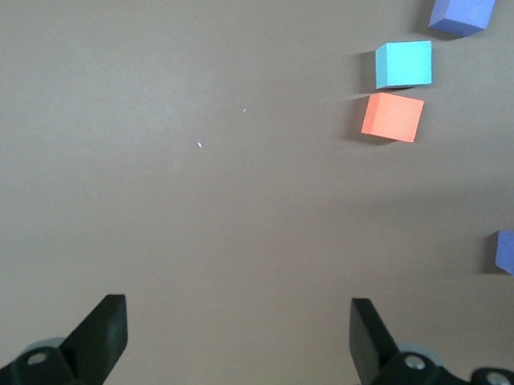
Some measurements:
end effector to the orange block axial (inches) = 15.1
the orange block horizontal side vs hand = right
